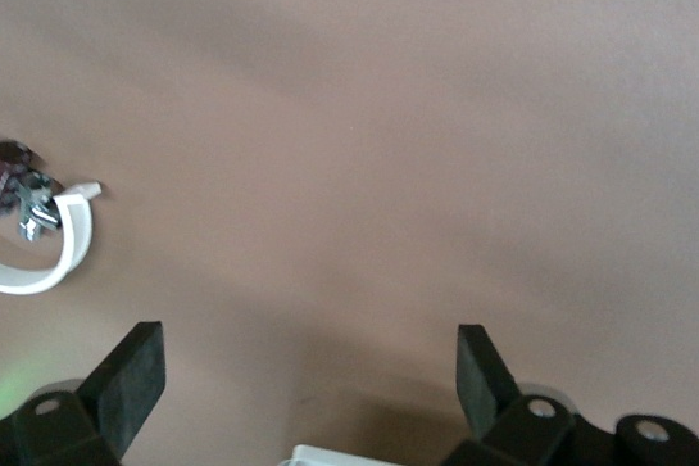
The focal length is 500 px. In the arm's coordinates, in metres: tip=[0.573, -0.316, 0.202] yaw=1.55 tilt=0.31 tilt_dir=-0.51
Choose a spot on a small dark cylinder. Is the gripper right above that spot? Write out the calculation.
Small dark cylinder: pixel (3, 176)
Where the gripper would land: (369, 147)
Offset right in the picture ≈ -0.289 m
Offset up in the picture ≈ -0.027 m
Picture right, in the arm's axes = (cos(yaw), sin(yaw)) = (cos(1.55), sin(1.55)) = (0.021, 1.000)
Picture up, in the arm's axes = (-sin(yaw), cos(yaw)) = (-1.000, 0.021)
Move = offset right × picture right + offset up × picture up = -0.289 × (0.021, 1.000) + (-0.027) × (-1.000, 0.021) = (0.021, -0.290) m
Goal = tip + move = (0.573, -0.316) + (0.021, -0.290) = (0.594, -0.606) m
Distance to move = √(0.021² + (-0.290)²) = 0.291 m
Lined up (within 0.02 m)? 0.291 ≥ 0.02, so no
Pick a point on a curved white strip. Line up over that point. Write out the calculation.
Curved white strip: pixel (23, 281)
Where the gripper would land: (369, 147)
Offset right in the picture ≈ -0.314 m
Offset up in the picture ≈ -0.138 m
Picture right, in the arm's axes = (cos(yaw), sin(yaw)) = (cos(1.55), sin(1.55)) = (0.021, 1.000)
Picture up, in the arm's axes = (-sin(yaw), cos(yaw)) = (-1.000, 0.021)
Move = offset right × picture right + offset up × picture up = -0.314 × (0.021, 1.000) + (-0.138) × (-1.000, 0.021) = (0.131, -0.317) m
Goal = tip + move = (0.573, -0.316) + (0.131, -0.317) = (0.704, -0.633) m
Distance to move = √(0.131² + (-0.317)²) = 0.343 m
Already lined up (within 0.02 m)? 0.343 ≥ 0.02, so no
